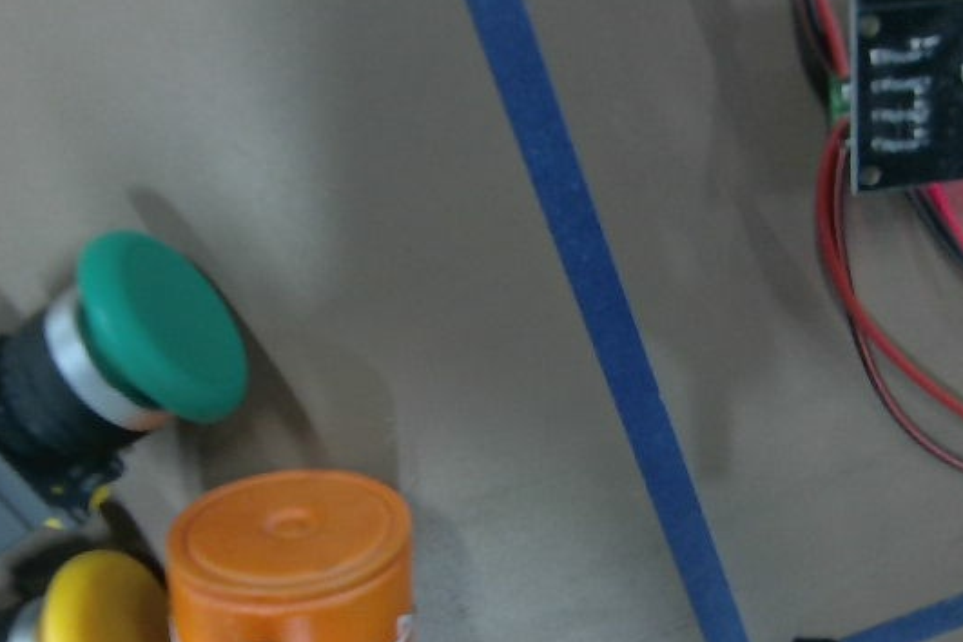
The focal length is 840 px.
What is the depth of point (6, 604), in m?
0.193
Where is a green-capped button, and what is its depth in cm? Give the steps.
Position in the image: (162, 338)
Edge pixels: (98, 240), (217, 418)
Size in the image = √((217 − 98)² + (418 − 240)²) = 214 px
True size ≈ 3.7 cm
Depth = focal length × true size / size in the image = 840 × 3.7 / 214 = 14.5 cm
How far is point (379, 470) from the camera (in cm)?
18.7
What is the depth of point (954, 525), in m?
0.200
